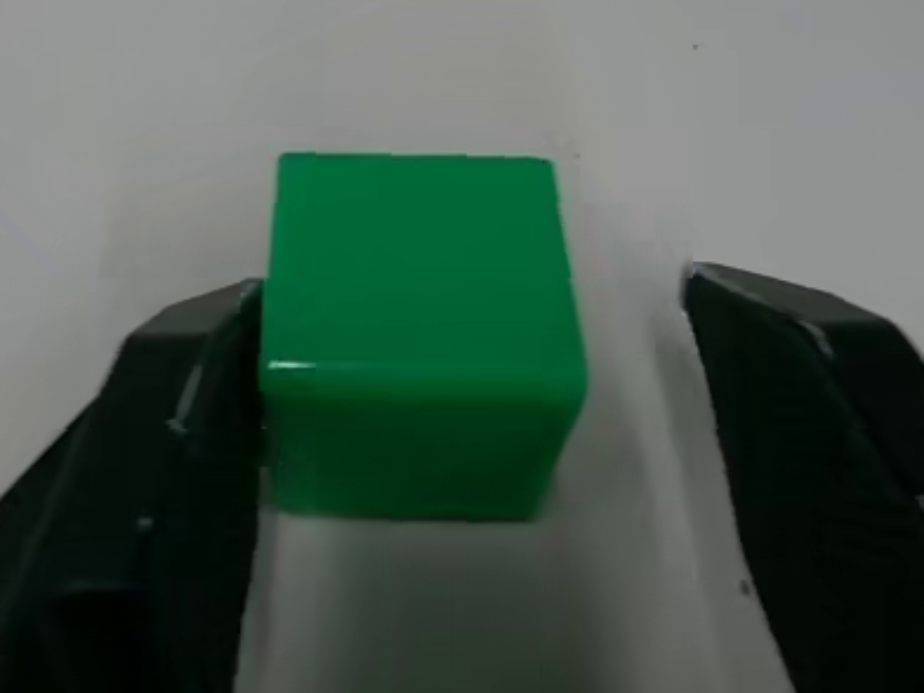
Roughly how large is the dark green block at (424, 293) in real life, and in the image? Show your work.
Physical size ≈ 3.8 cm
Edge pixels: (421, 518), (427, 155)
Size in pixels = √((427 - 421)² + (518 - 155)²) = 363 px
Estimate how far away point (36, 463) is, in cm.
7.2
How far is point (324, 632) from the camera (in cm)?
8.9
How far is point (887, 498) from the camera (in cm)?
6.3
